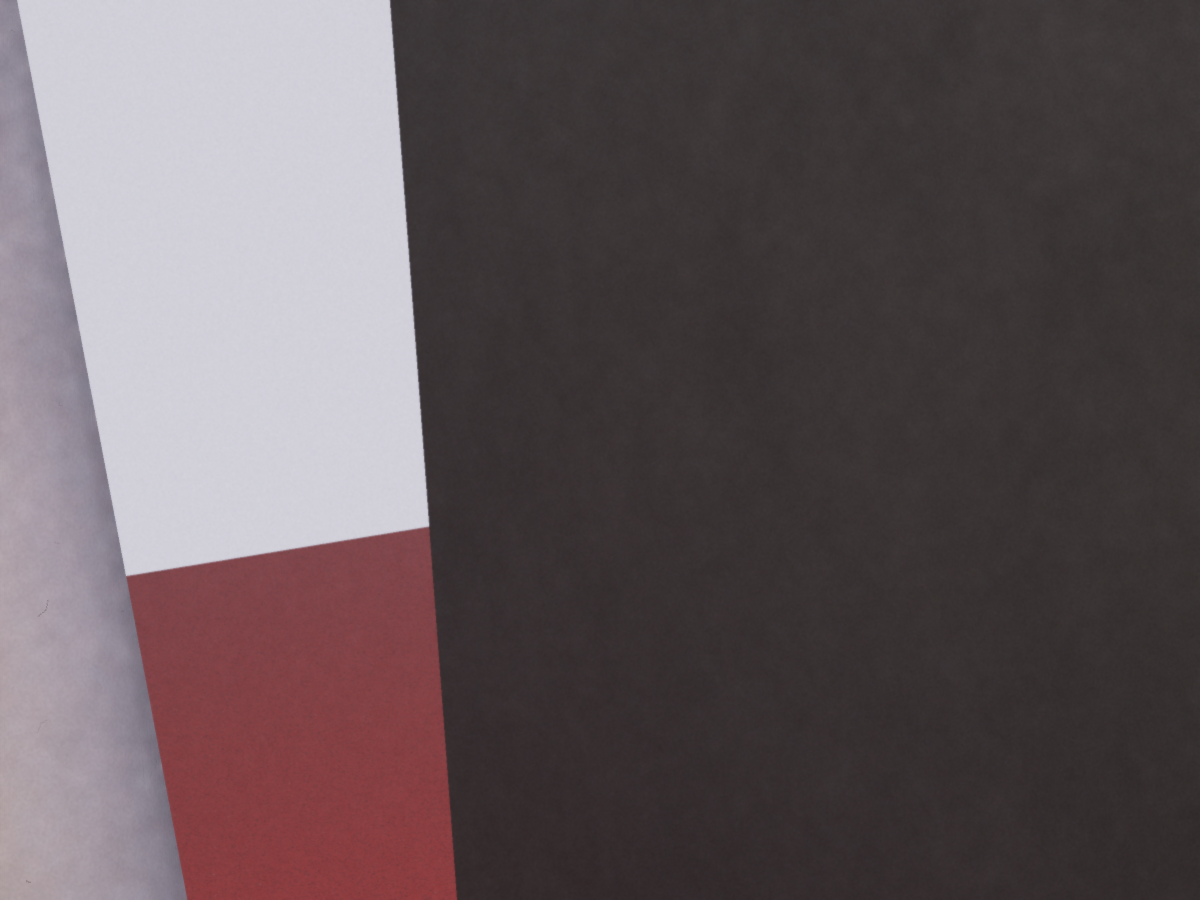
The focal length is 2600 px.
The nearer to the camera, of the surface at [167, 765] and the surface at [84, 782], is the surface at [84, 782].
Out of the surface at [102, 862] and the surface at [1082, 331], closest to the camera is the surface at [102, 862].
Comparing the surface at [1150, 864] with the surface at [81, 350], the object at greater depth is the surface at [1150, 864].
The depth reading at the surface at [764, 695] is eighty-six centimetres.
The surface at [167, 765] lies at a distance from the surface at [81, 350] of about three hundred sixty-one centimetres.
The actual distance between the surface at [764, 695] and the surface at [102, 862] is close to forty centimetres.
